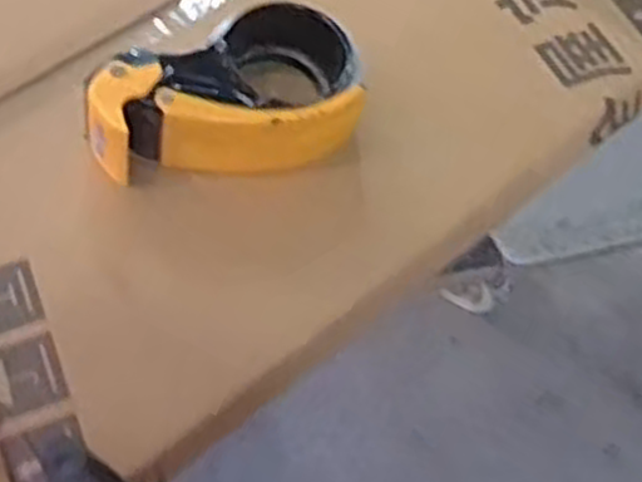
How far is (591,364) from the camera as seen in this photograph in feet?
5.334

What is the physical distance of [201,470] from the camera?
153.3cm

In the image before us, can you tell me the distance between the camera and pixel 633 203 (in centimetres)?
96.5

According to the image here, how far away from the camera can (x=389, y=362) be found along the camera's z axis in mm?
1578

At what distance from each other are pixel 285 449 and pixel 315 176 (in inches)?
39.81

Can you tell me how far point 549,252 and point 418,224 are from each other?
1.168 ft

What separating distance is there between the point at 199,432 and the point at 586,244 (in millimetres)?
517

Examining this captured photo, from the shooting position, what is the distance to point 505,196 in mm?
613

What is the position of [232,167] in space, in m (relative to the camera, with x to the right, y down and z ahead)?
(-0.054, -0.044, 0.572)

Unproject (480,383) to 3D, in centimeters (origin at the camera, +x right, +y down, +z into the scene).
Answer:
(23.9, 21.7, 157.8)

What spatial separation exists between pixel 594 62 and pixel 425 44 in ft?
0.356

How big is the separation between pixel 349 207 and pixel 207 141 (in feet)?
0.315

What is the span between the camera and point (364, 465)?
1500 mm

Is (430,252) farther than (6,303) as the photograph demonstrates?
Yes

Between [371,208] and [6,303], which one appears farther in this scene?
[371,208]

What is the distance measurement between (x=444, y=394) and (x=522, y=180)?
3.209ft

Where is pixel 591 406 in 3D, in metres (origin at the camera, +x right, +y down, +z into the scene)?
(0.405, 0.249, 1.604)

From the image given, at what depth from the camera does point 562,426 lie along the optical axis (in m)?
1.587

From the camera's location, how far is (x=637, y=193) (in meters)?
0.976

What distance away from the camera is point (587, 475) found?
1559 mm
